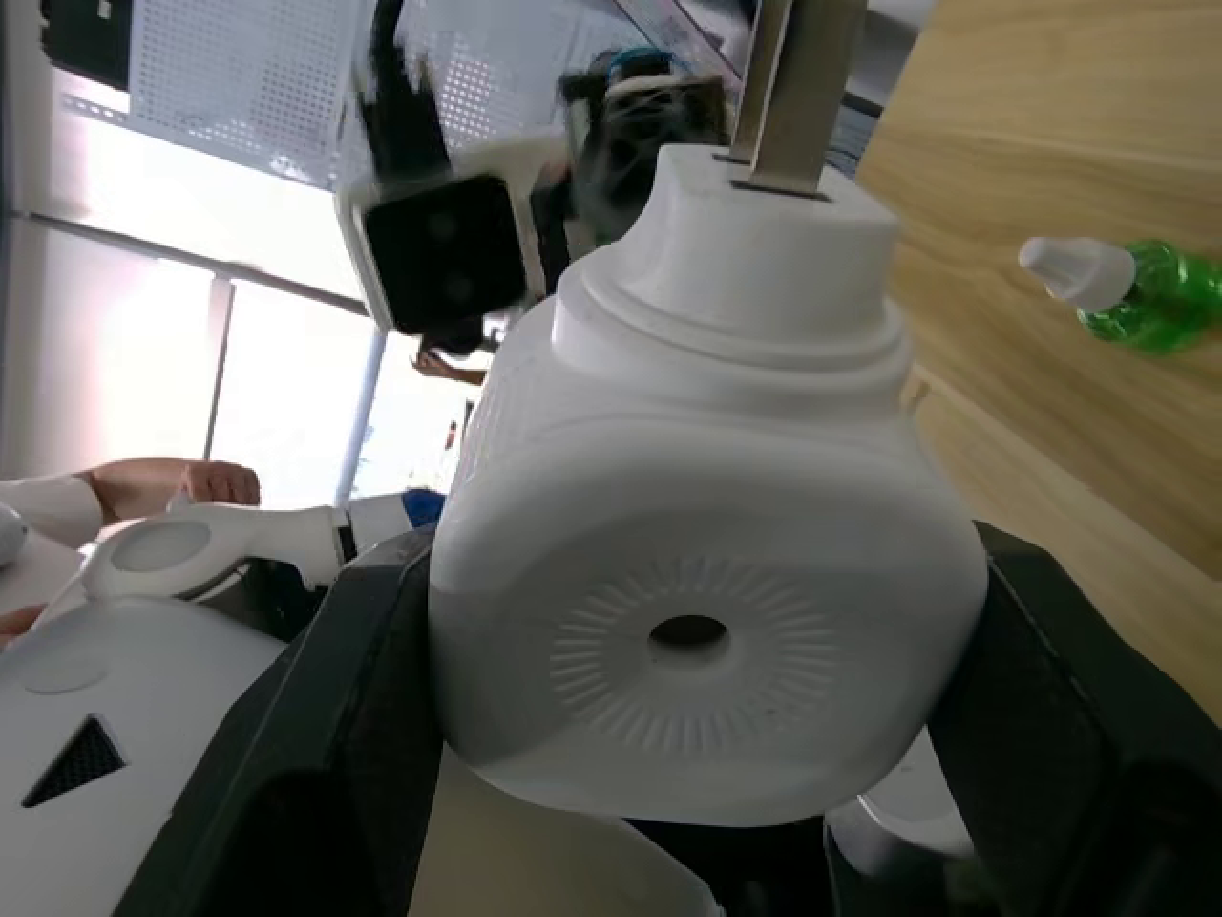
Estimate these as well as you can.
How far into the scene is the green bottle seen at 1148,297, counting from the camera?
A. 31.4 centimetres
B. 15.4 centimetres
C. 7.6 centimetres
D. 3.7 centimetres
A
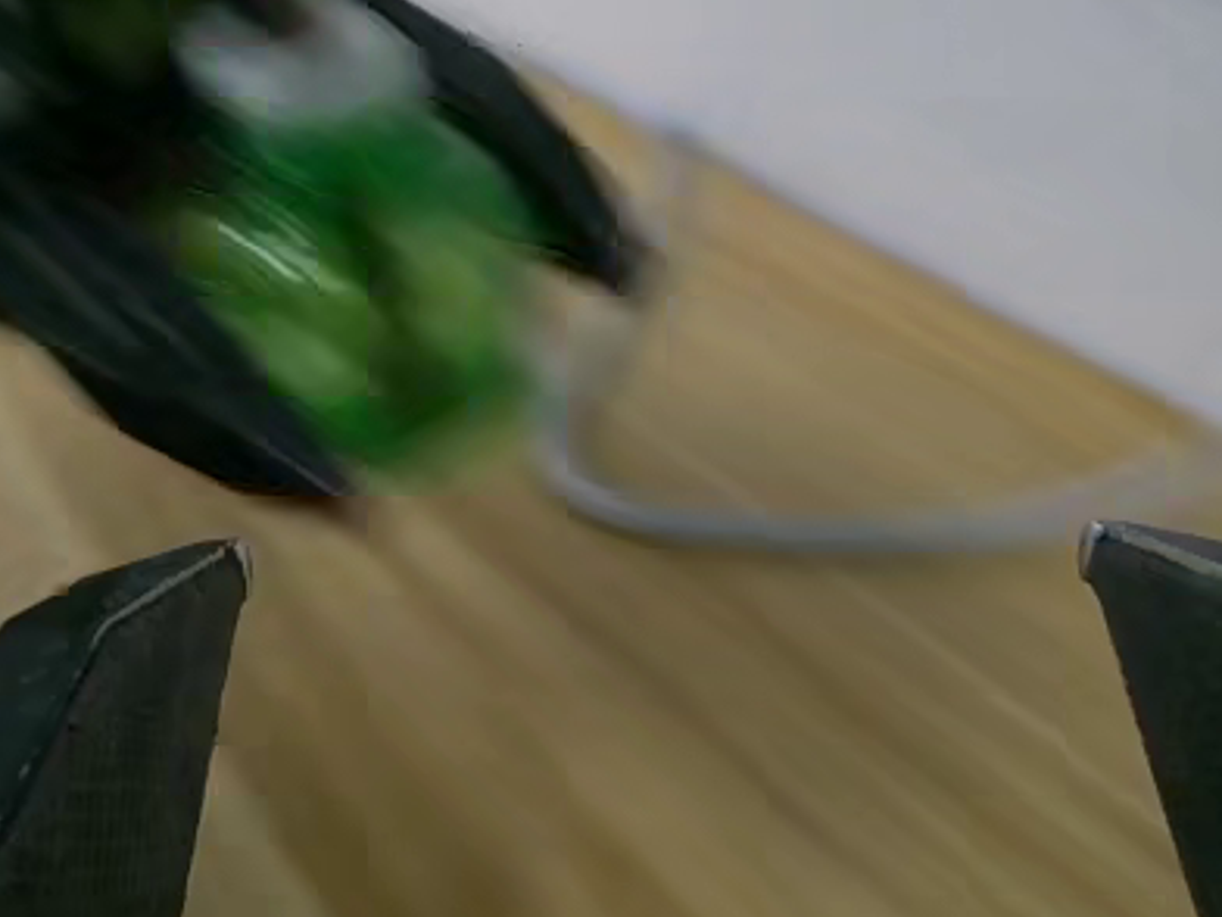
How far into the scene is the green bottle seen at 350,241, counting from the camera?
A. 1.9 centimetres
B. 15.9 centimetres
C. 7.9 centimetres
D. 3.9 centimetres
B
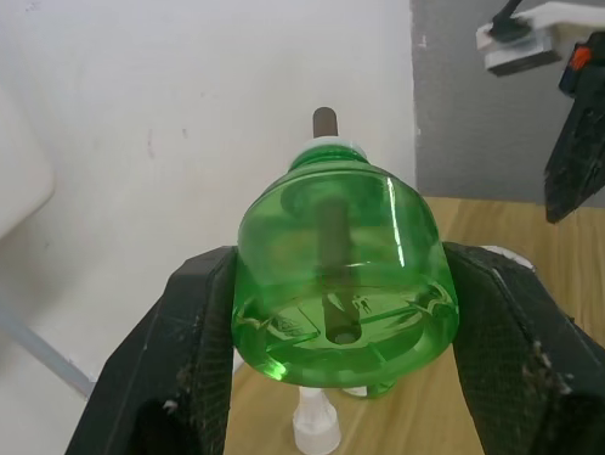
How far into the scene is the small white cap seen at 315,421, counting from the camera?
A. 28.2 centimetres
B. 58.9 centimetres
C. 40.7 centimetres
A
